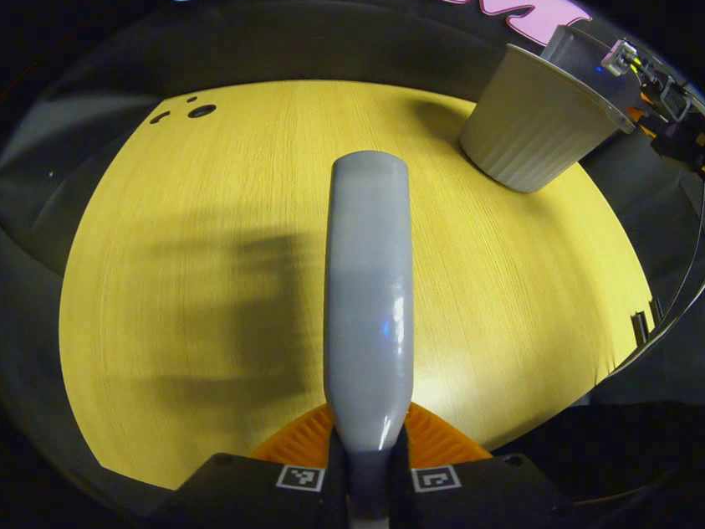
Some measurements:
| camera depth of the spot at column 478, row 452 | 7.0 centimeters |
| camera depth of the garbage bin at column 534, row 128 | 24.3 centimeters |
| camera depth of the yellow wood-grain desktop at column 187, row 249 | 25.1 centimeters |
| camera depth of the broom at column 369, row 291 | 10.5 centimeters |
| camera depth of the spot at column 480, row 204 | 34.6 centimeters |
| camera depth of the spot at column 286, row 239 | 27.0 centimeters |
